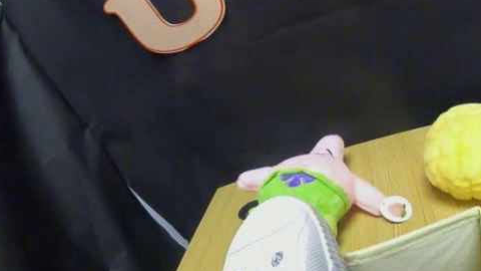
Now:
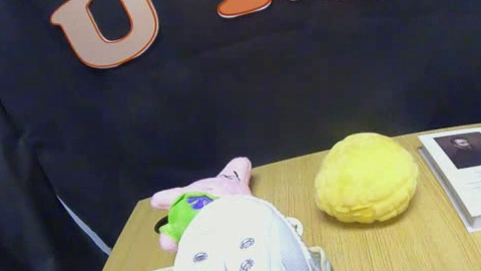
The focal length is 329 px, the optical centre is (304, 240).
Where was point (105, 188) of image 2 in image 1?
[180, 177]
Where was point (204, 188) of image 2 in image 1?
[299, 164]
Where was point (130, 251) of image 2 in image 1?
[211, 242]
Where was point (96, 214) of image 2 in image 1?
[171, 205]
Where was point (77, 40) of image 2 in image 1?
[137, 27]
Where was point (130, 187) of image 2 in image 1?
[207, 175]
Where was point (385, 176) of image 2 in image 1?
out of view
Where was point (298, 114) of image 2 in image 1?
[387, 92]
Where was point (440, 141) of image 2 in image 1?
out of view
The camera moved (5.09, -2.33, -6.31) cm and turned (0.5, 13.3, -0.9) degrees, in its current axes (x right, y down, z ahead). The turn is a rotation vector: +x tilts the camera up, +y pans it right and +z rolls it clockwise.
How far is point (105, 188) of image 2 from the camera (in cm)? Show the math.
Match in image 1: (180, 177)
Lens distortion: too large to triangulate
Depth by eye ≈ 85.7 cm
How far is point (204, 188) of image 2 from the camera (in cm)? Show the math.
Match in image 1: (299, 164)
Lens distortion: too large to triangulate
Depth by eye ≈ 49.7 cm
